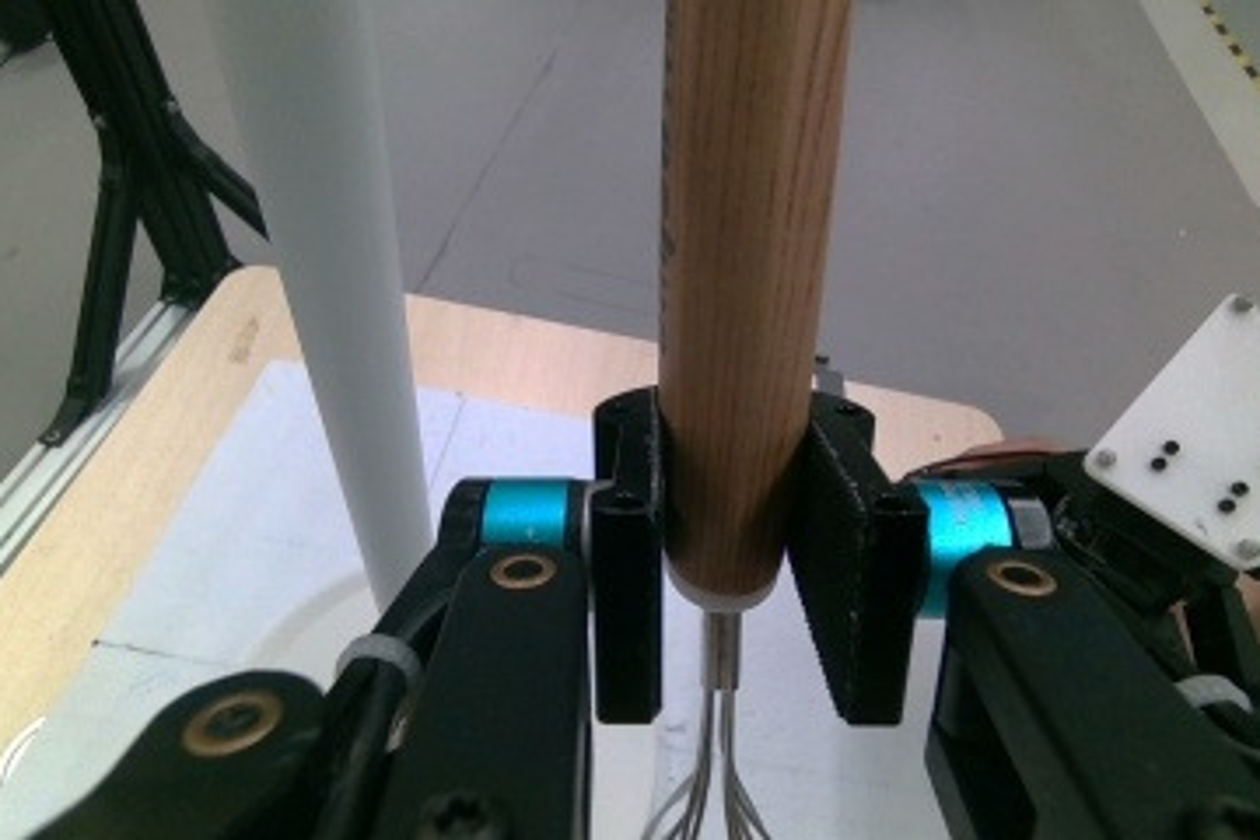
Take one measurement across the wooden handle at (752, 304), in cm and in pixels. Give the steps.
True size ≈ 1.9 cm
Opposite edges: (664, 303), (818, 306)
Size in pixels = √((818 - 664)² + (306 - 303)²) = 154 px
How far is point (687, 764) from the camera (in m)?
0.380
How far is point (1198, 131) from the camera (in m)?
2.309
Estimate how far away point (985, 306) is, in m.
1.627
